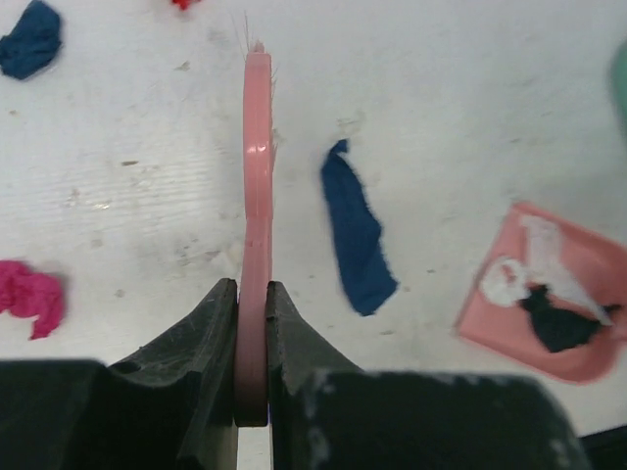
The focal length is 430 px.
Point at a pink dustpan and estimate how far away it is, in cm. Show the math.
Pixel: (601, 278)
Endpoints: (556, 378), (615, 243)
Size in pixels = sqrt((615 - 556)^2 + (378 - 243)^2) = 147 px
Real size ≈ 14.1 cm
Distance from the camera = focal length * real size / size in pixels = 430 * 14.1 / 147 = 41.2 cm
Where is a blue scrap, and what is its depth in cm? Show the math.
Pixel: (369, 284)
Endpoints: (331, 148), (376, 309)
Size in pixels = sqrt((376 - 331)^2 + (309 - 148)^2) = 167 px
Real size ≈ 15.4 cm
Distance from the camera = focal length * real size / size in pixels = 430 * 15.4 / 167 = 39.7 cm
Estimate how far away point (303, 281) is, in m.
0.38
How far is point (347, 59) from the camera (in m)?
0.38
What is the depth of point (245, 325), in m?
0.11
